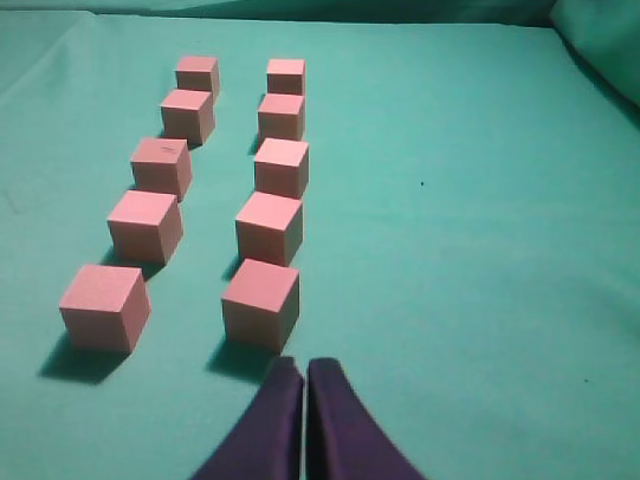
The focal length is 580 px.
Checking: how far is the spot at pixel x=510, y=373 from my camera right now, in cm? It's about 27.2 centimeters away.
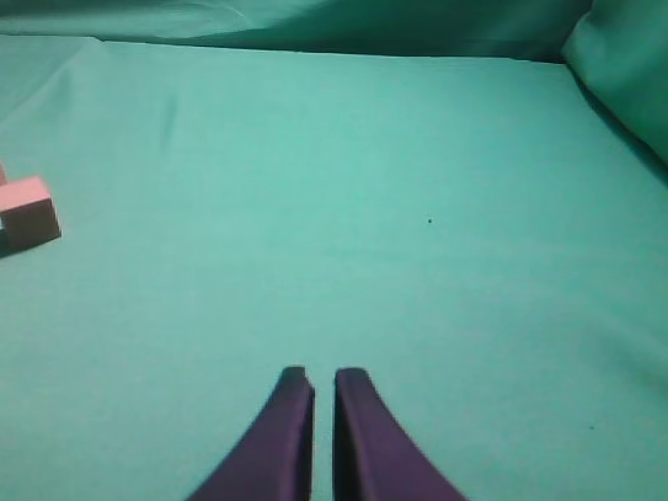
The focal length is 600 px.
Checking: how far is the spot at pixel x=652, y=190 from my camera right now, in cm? It's about 44.4 centimeters away.
